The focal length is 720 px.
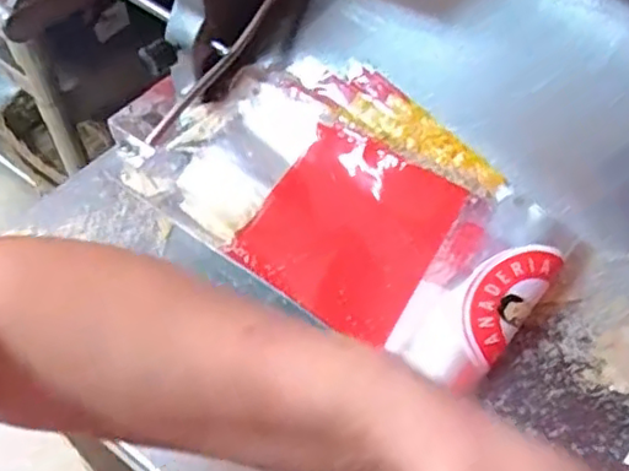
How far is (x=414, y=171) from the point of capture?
555 mm

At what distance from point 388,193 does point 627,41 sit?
207mm

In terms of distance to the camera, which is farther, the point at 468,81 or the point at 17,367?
the point at 468,81

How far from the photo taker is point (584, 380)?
0.48m

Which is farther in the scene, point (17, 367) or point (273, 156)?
point (273, 156)

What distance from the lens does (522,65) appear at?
0.54 meters

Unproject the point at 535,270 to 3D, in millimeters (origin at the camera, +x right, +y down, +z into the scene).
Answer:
(152, 24, 489)

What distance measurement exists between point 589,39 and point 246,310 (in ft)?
1.20

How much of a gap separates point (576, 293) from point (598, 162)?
9.8 cm

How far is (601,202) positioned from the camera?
51.3 centimetres

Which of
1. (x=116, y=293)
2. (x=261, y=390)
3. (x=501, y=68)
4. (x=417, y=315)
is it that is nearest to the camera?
(x=261, y=390)

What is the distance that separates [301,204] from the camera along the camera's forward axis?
0.56m

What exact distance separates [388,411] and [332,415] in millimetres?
23

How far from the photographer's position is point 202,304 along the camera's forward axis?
29.6 centimetres

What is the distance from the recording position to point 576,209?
51.6 cm

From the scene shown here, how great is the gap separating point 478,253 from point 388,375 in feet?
0.89

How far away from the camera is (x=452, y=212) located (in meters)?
0.54

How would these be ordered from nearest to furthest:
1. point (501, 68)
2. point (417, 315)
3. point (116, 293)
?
point (116, 293) → point (417, 315) → point (501, 68)

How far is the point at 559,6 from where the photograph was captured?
528mm

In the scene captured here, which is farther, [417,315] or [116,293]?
[417,315]

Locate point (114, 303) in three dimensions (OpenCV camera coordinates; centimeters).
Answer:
(-8.1, 2.8, 30.2)

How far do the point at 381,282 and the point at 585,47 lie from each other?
232 millimetres

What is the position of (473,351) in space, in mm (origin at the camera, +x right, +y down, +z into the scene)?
(105, 76, 471)
